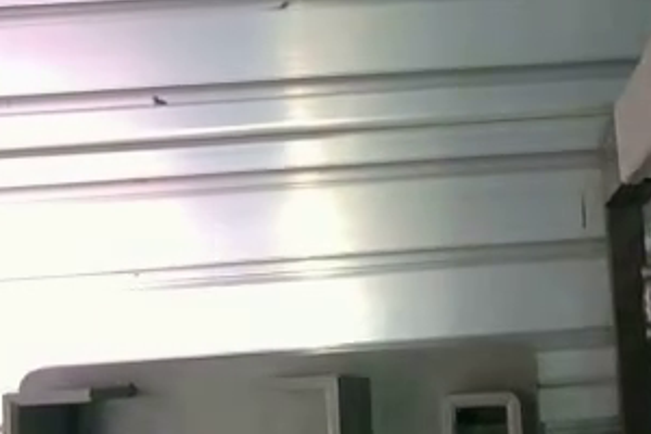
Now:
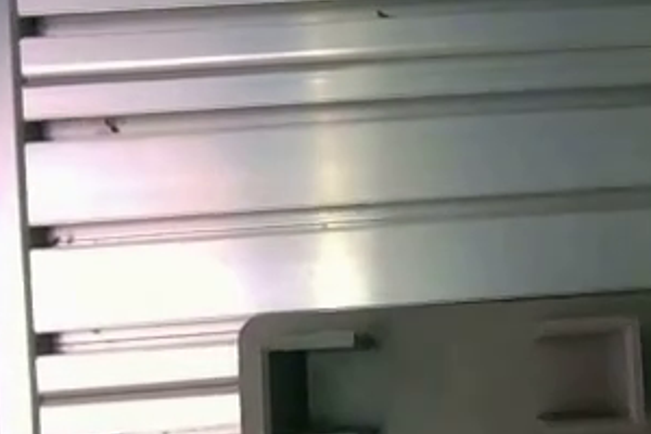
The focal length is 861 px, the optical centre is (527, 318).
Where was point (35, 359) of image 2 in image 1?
out of view
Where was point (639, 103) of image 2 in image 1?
[382, 179]
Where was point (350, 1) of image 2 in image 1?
[133, 90]
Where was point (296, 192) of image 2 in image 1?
[78, 259]
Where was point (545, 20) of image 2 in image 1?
[300, 107]
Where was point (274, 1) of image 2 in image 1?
[62, 92]
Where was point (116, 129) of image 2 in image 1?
out of view
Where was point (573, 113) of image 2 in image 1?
[322, 189]
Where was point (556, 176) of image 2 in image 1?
[306, 245]
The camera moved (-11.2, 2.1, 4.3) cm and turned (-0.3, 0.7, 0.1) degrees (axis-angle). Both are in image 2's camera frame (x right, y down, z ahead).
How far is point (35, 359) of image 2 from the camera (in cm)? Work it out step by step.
In image 1: out of view, so can't triangulate
Depth by eye ≈ 31.6 cm
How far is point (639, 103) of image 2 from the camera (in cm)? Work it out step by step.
In image 1: (382, 179)
Lens distortion: small
Without the rotation = (382, 179) rotated by (0.3, -0.7, -0.1) degrees = (371, 174)
Disparity in x = 371 − 639 = -268 px
Pixels from centre = 371 − 527 = -156 px
Depth = (focal length × move right − pixels from centre × move ahead) / disparity = (861 × (-11.2) − (-156) × 4.3) / (-268) = (-9643.2 − (-670.8)) / (-268) = -8972.4 / (-268) = 33.5 cm
